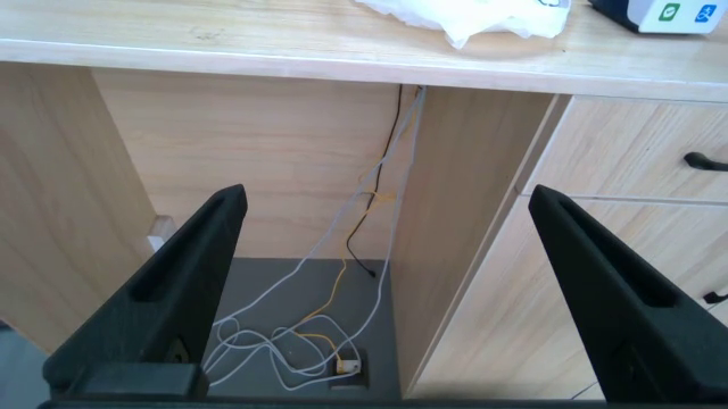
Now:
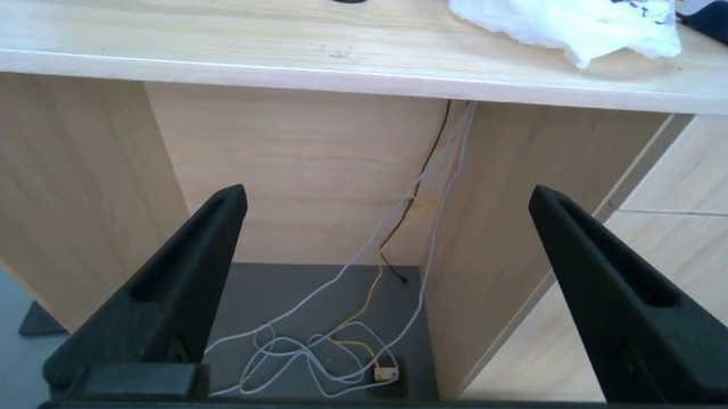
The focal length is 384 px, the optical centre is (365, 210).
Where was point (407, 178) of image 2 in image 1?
[367, 171]
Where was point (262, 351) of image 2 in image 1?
[224, 344]
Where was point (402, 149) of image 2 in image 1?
[358, 141]
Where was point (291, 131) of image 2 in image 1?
[245, 122]
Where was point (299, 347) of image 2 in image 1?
[262, 339]
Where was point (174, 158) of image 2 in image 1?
[131, 150]
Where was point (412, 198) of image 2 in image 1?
[374, 190]
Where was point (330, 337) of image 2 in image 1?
[294, 330]
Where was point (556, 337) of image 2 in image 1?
[494, 328]
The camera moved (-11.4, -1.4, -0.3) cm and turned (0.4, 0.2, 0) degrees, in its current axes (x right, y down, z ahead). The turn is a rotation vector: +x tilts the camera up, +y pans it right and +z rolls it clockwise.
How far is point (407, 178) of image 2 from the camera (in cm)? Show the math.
Same point in image 1: (367, 171)
Lens distortion: small
With the camera's turn undone = (367, 171) rotated by (-0.4, -0.2, 0) degrees = (366, 174)
Parallax in x = 366 − 407 = -41 px
Pixels from centre = 366 − 365 = 1 px
Depth = (focal length × move right − pixels from centre × move ahead) / parallax = (384 × (-11.4) − 1 × (-0.3)) / (-41) = (-4377.6 − (-0.3)) / (-41) = -4377.3 / (-41) = 106.8 cm
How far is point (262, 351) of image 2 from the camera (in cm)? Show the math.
Same point in image 1: (224, 344)
Lens distortion: small
With the camera's turn undone = (224, 344) rotated by (-0.4, -0.2, 0) degrees = (222, 347)
Parallax in x = 222 − 262 = -40 px
Pixels from centre = 222 − 365 = -143 px
Depth = (focal length × move right − pixels from centre × move ahead) / parallax = (384 × (-11.4) − (-143) × (-0.3)) / (-40) = (-4377.6 − 42.9) / (-40) = -4420.5 / (-40) = 110.5 cm
